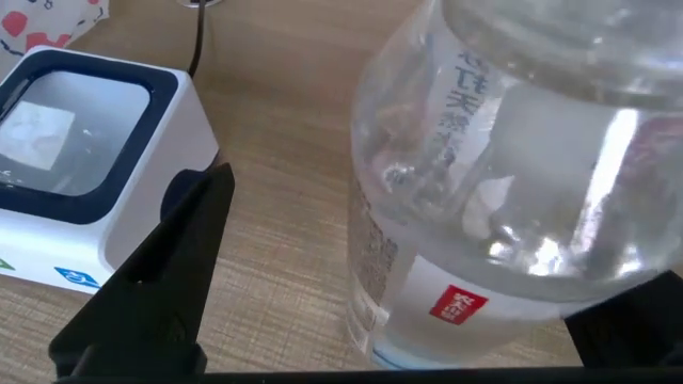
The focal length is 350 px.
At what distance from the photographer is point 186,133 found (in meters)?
0.191

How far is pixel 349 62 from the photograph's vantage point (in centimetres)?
28.2

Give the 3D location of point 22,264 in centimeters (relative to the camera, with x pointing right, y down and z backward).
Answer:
(-14.6, 3.4, -15.7)

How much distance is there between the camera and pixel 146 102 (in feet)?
0.582

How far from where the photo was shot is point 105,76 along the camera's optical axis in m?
0.180

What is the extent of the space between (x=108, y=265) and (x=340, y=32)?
24.9cm

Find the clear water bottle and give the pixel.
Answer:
[502,203]

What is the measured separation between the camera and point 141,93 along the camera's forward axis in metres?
0.180

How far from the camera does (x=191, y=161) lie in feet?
0.662

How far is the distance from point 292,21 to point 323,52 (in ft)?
0.157

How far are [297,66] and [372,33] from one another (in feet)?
0.264

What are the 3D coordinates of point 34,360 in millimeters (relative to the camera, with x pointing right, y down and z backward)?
(-134, 74, -150)

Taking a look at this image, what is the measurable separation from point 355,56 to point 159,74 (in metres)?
0.157

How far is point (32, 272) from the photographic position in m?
0.164

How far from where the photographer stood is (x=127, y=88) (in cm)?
18.0
